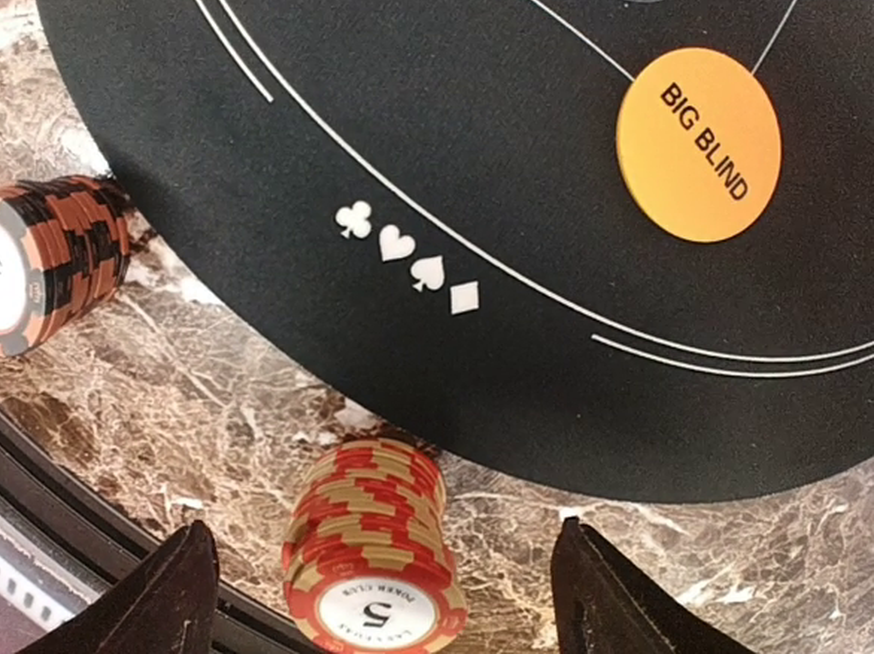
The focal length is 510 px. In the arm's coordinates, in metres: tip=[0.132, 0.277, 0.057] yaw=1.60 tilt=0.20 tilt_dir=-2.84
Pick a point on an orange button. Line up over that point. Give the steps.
Orange button: pixel (700, 133)
Spot straight below the gripper: (385, 551)
Offset right in the picture ≈ 0.075 m
Offset up in the picture ≈ 0.087 m
Picture right, in the arm's axes = (cos(yaw), sin(yaw)) = (cos(1.60), sin(1.60)) = (-0.029, 1.000)
Picture up, in the arm's axes = (-sin(yaw), cos(yaw)) = (-1.000, -0.029)
Move = offset right × picture right + offset up × picture up = 0.075 × (-0.029, 1.000) + 0.087 × (-1.000, -0.029) = (-0.089, 0.072) m
Target = tip + move = (0.132, 0.277) + (-0.089, 0.072) = (0.043, 0.349) m
Length of the move = √((-0.089)² + 0.072²) = 0.114 m
Lined up already (within 0.02 m)? 0.114 ≥ 0.02, so no
